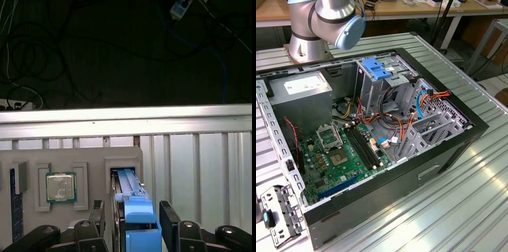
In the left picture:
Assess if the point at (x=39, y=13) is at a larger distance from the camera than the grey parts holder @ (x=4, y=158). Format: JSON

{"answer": true}

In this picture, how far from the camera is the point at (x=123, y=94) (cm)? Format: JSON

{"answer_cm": 110.1}

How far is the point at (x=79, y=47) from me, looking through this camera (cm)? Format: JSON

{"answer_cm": 108.9}

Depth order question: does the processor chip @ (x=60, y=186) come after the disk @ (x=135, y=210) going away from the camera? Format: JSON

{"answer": true}

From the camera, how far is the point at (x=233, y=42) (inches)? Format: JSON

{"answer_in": 44.8}

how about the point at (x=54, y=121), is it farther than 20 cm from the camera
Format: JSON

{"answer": true}

